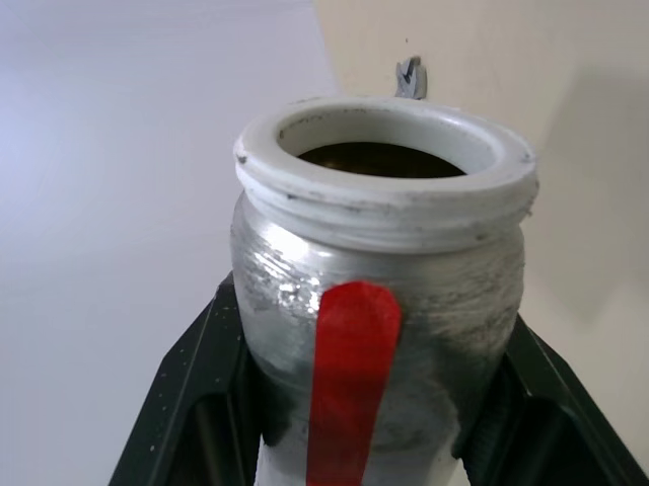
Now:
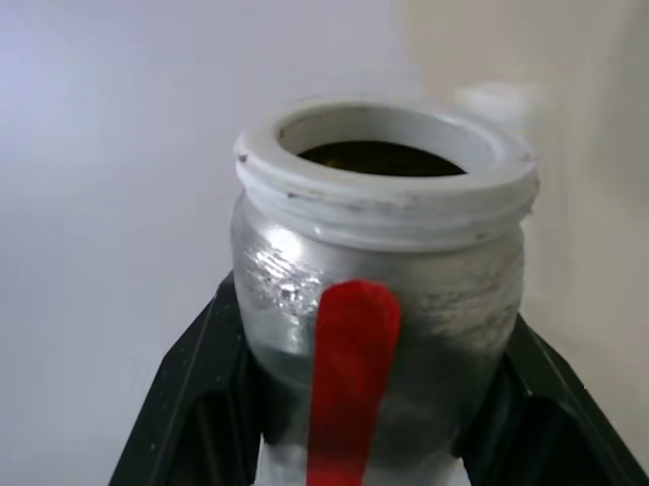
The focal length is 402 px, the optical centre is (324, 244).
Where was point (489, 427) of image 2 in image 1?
on the gripper
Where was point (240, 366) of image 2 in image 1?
on the gripper
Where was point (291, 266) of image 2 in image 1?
moved
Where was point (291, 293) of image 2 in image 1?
moved
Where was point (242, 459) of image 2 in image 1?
on the gripper
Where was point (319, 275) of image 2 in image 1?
moved
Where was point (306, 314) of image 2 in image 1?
moved
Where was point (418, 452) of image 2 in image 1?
on the gripper
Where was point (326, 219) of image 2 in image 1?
moved
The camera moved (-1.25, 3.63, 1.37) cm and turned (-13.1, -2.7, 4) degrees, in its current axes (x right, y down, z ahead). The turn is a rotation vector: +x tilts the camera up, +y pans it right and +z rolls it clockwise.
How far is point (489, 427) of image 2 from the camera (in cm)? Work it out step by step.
Match in image 1: it moves with the camera, so can't triangulate
Depth by eye: about 6.6 cm
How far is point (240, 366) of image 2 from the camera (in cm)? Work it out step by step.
Match in image 1: it moves with the camera, so can't triangulate
Depth by eye: about 6.1 cm
